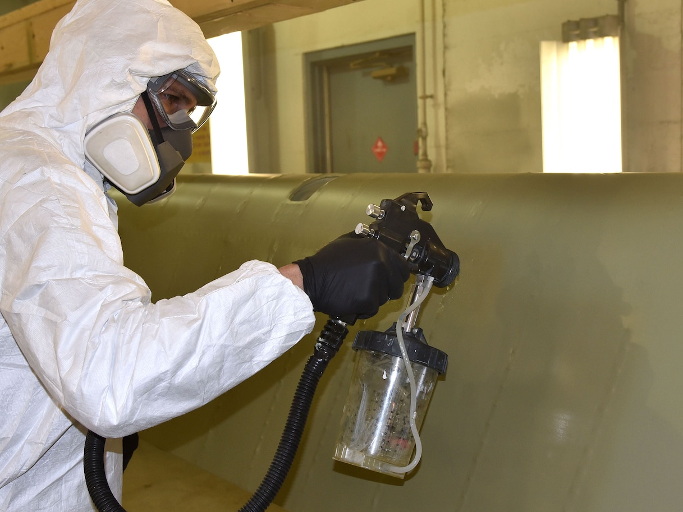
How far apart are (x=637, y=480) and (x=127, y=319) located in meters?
0.99

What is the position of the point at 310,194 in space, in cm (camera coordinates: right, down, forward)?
(-10, -20, 274)

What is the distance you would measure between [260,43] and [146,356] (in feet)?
20.6

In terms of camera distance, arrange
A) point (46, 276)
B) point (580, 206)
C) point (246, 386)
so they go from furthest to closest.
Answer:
point (246, 386) > point (580, 206) > point (46, 276)

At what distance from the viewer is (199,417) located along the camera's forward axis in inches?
108

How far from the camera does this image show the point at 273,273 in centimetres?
115

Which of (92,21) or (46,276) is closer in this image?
(46,276)

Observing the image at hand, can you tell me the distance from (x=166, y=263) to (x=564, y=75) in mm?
1959

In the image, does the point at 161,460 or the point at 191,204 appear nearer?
the point at 191,204

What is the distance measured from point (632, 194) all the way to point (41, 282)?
4.04 feet

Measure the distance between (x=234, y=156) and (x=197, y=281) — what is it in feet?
2.16

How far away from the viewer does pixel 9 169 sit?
1248mm

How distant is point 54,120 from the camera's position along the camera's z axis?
1.41m

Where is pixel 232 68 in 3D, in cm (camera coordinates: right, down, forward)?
(-41, -71, 316)

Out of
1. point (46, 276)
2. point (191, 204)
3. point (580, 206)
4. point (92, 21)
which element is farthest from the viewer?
point (191, 204)

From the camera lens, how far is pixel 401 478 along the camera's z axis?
1.94 meters

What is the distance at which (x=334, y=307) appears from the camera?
4.06 ft

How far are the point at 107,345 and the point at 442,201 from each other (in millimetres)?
1341

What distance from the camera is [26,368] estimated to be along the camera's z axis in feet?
4.51

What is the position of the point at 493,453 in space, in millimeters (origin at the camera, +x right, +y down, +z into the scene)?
(334, 435, 1778)

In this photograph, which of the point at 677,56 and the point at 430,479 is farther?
the point at 677,56

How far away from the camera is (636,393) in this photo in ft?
5.09

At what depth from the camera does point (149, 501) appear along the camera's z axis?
11.0ft
